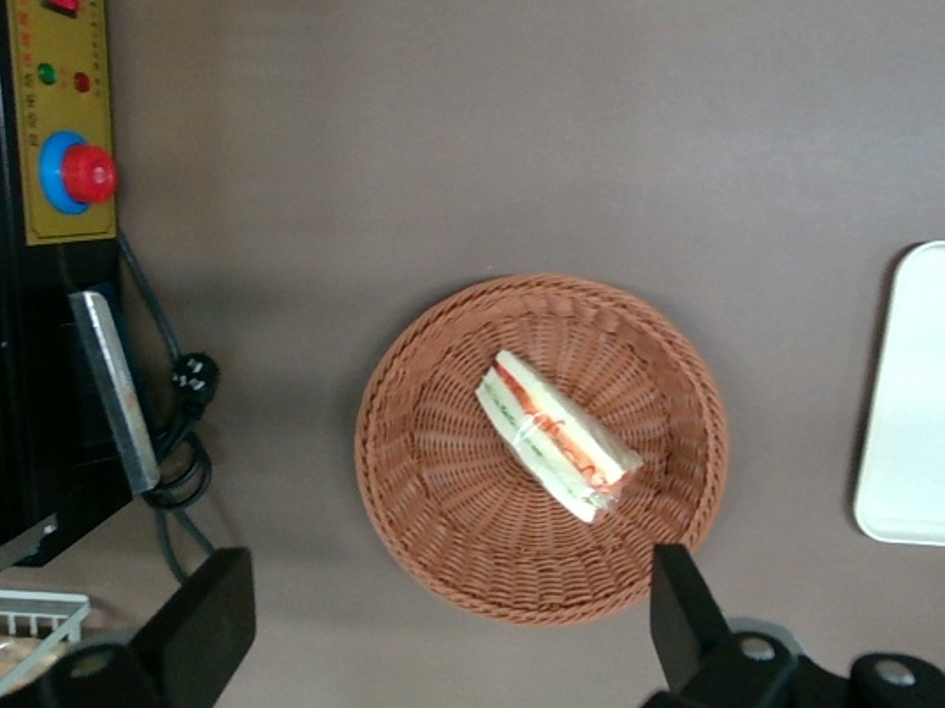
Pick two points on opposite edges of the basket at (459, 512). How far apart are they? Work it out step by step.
Physical span ≈ 28.8 cm
Edge pixels: (411, 572), (669, 323)
Span in the image = sqrt((669 - 411)^2 + (572 - 323)^2) = 359 px
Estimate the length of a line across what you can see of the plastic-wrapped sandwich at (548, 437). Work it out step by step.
Physical span ≈ 5.7 cm
Edge pixels: (525, 465), (576, 404)
Span in the image = sqrt((576 - 525)^2 + (465 - 404)^2) = 80 px
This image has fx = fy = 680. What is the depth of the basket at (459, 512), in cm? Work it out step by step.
Distance = focal length * physical span / span in the image = 680 * 28.8 / 359 = 54.6 cm
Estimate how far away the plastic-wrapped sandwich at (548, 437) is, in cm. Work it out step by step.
Distance = focal length * physical span / span in the image = 680 * 5.7 / 80 = 48.5 cm
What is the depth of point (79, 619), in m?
0.613
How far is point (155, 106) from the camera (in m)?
0.539
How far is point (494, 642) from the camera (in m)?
0.631
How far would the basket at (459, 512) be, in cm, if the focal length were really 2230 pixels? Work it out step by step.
Distance = focal length * physical span / span in the image = 2230 * 28.8 / 359 = 178.9 cm
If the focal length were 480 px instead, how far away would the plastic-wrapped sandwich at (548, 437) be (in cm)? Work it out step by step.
Distance = focal length * physical span / span in the image = 480 * 5.7 / 80 = 34.2 cm
